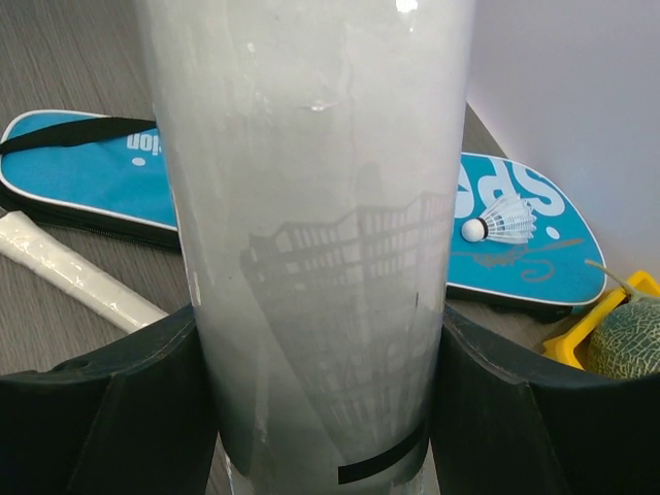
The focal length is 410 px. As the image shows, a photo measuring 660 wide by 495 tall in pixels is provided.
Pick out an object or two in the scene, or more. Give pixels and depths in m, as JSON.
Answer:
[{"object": "tube", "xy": [320, 206], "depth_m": 0.066}]

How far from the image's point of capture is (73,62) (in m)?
0.389

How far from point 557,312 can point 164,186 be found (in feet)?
1.457

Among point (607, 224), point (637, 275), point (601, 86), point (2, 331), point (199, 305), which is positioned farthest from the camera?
point (607, 224)

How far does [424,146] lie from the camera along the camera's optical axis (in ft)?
0.226

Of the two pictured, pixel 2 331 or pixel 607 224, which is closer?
pixel 2 331

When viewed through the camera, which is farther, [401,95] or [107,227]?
[107,227]

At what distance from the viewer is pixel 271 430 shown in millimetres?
89

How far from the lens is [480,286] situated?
43.3cm

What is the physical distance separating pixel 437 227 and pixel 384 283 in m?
0.015

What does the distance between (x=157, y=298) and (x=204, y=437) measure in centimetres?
22.7

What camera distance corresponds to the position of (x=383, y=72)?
0.060 m

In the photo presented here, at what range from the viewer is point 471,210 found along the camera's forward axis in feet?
1.672

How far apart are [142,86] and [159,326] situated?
39.0 cm

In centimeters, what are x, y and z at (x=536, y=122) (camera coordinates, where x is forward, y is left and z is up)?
(62.0, -31.7, 19.3)

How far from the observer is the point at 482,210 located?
51.8cm

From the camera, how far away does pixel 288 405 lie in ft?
0.278

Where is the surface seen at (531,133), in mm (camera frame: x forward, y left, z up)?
(631, -315, 179)
